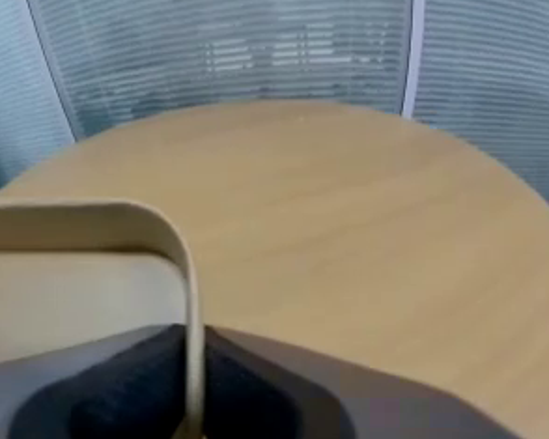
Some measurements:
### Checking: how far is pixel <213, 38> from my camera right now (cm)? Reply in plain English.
In camera coordinates, pixel <213, 38> has a depth of 65.1cm.

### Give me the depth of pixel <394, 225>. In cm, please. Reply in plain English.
The range from the camera to pixel <394, 225> is 34.5cm.

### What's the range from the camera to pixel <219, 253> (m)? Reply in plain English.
Seen from the camera, pixel <219, 253> lies at a depth of 0.307m.

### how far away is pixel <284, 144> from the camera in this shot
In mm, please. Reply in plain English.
Measured from the camera, pixel <284, 144> is 504mm away.

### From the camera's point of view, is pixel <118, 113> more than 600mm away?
yes

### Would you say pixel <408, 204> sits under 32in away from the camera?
yes

